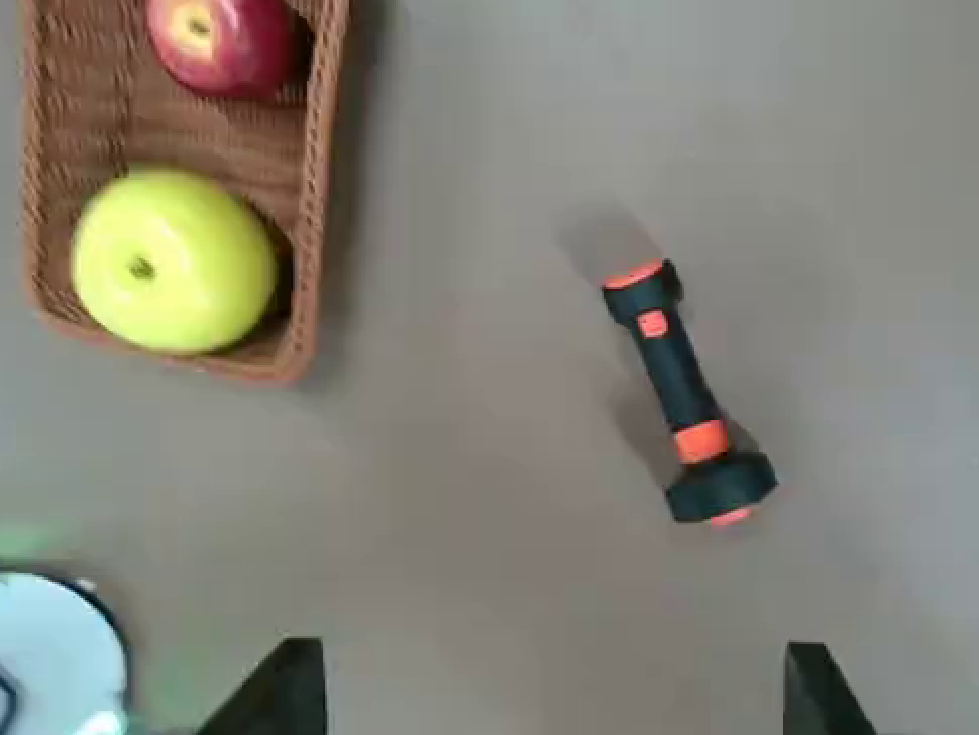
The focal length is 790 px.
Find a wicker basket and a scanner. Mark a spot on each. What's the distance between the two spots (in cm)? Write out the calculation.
Wicker basket: pixel (309, 166), depth ≈ 46.9 cm
Scanner: pixel (679, 398), depth ≈ 48.9 cm
Difference across the image ≈ 26.4 cm
Depth difference = 48.9 - 46.9 = 2.0 cm
Distance = √(difference across the image² + depth difference²) = √(26.4² + 2.0²) = 26.5 cm
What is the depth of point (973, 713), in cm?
60.6
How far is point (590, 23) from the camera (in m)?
0.495
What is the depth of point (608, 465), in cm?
57.3
